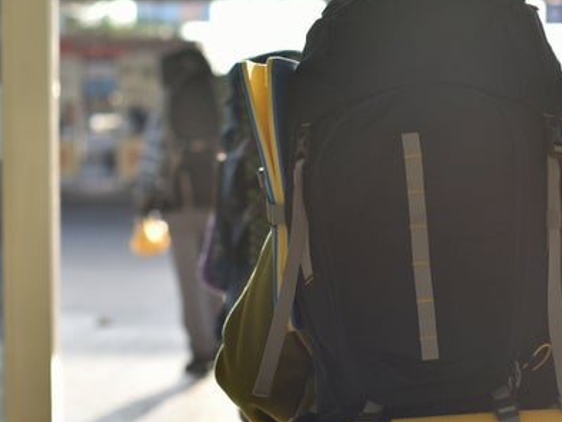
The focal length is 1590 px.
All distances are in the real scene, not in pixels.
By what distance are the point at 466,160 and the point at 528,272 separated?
0.18m

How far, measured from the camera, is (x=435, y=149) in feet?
7.15

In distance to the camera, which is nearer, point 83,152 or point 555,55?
point 555,55

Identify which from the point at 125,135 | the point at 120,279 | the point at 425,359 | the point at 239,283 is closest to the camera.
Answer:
the point at 425,359

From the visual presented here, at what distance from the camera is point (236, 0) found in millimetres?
28522

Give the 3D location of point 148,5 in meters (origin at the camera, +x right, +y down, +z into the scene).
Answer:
(-2.87, -4.48, 35.11)

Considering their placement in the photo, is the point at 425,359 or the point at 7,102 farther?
the point at 7,102

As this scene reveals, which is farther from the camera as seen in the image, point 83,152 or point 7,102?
point 83,152

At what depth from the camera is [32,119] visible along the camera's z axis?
465 cm

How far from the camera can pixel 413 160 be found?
2.16m

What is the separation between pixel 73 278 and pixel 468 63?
1389cm

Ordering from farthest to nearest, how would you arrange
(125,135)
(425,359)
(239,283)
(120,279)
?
(125,135), (120,279), (239,283), (425,359)

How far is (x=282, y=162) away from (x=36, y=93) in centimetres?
245

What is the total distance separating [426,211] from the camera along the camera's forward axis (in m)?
2.18

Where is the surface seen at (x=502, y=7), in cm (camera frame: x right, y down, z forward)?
(31, -29, 223)

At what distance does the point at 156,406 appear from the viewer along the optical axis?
353 inches

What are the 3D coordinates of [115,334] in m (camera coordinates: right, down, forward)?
(-1.22, 0.91, 11.88)

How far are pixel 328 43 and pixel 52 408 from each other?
2.67m

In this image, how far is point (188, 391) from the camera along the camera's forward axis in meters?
9.44

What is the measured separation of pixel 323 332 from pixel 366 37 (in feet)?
1.38

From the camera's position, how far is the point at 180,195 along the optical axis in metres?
9.92

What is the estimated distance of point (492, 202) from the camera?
7.19ft

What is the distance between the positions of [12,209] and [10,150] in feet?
0.55
